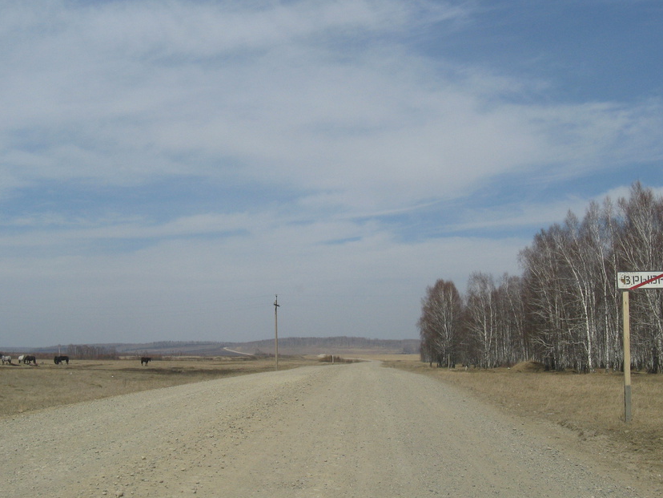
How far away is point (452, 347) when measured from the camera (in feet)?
251

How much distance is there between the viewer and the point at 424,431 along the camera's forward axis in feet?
39.4

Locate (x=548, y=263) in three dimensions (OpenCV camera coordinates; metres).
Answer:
(18.78, 1.27, 52.03)

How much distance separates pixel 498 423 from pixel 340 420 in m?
3.57

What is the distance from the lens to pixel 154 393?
23837 millimetres

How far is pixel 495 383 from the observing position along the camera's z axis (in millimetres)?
27931

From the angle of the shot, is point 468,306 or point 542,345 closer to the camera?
point 542,345

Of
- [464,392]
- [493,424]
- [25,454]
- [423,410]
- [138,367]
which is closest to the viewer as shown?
[25,454]

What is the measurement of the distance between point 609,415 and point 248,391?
12641 mm

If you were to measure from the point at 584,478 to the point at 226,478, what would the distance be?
4.70m

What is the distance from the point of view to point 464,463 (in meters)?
8.80

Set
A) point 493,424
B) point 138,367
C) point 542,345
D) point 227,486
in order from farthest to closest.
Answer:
1. point 138,367
2. point 542,345
3. point 493,424
4. point 227,486

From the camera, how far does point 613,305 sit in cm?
4513

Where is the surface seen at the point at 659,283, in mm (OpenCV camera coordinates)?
(6980, 739, 12770)

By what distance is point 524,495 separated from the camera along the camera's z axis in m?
6.94

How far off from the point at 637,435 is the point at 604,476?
145 inches

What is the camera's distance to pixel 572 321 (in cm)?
4871

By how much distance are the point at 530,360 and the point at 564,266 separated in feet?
55.2

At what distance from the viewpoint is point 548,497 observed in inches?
269

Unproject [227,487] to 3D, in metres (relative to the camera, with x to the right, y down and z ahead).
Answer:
(-1.27, 2.92, 7.45)

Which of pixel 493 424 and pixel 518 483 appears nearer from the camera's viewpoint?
pixel 518 483

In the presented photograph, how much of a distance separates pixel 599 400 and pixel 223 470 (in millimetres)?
12844

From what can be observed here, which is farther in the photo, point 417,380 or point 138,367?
point 138,367
